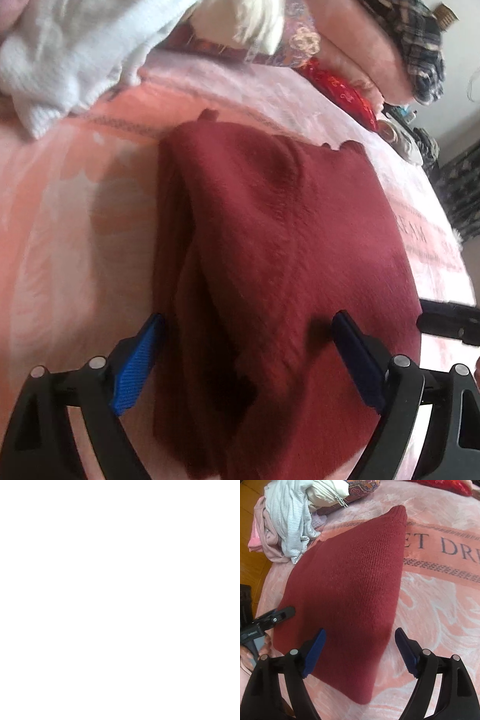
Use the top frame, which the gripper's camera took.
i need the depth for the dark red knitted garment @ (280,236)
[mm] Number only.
126

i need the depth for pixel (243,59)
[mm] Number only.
253

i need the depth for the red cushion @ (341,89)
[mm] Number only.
520

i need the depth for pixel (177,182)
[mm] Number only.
162

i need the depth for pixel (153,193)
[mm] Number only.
174

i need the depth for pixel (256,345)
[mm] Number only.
97

